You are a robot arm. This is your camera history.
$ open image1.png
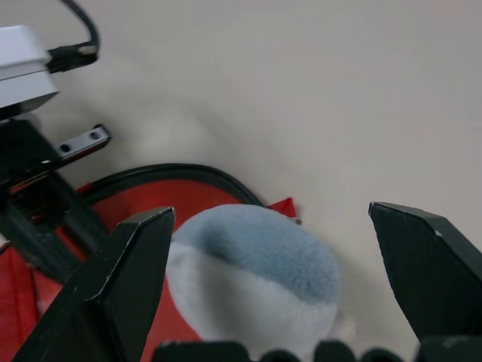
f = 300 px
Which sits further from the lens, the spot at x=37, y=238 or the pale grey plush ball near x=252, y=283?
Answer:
spot at x=37, y=238
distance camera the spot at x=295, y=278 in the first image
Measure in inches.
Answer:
4.5
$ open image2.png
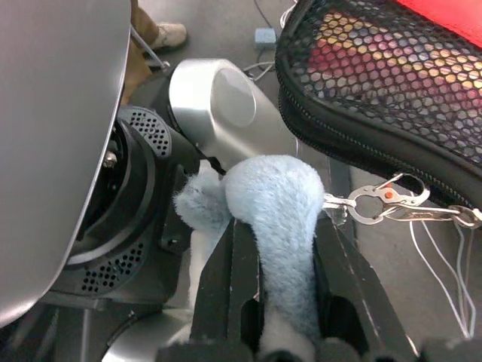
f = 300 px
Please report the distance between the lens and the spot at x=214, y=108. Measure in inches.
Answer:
10.0
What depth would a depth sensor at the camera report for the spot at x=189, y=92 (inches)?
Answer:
10.1
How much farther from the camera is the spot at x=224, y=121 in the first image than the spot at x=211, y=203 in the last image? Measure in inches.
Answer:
7.0
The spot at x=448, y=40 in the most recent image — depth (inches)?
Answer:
5.3
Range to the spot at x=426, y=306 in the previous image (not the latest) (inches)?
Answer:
2.9
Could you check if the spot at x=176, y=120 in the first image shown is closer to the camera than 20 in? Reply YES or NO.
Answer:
YES
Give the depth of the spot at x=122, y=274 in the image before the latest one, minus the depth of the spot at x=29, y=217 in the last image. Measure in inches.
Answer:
-1.2
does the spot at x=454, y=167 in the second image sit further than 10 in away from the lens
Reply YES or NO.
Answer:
NO
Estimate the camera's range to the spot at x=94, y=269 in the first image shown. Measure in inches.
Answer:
2.5
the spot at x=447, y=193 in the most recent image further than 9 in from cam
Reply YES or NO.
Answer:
NO
